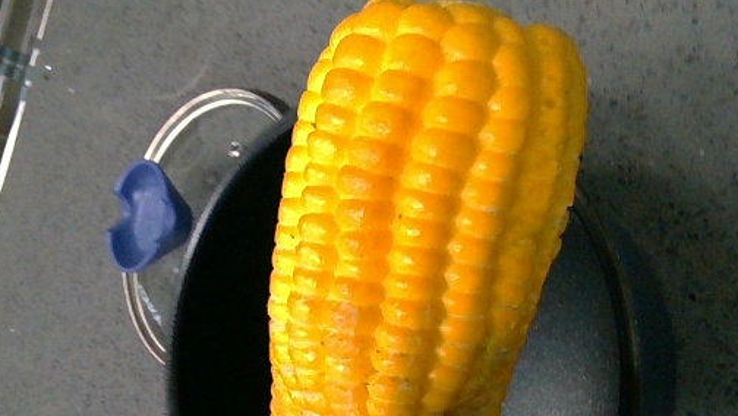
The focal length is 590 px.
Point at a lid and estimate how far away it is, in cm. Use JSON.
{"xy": [164, 191], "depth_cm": 29.8}
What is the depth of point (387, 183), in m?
0.09
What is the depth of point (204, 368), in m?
0.23
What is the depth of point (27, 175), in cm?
55.1
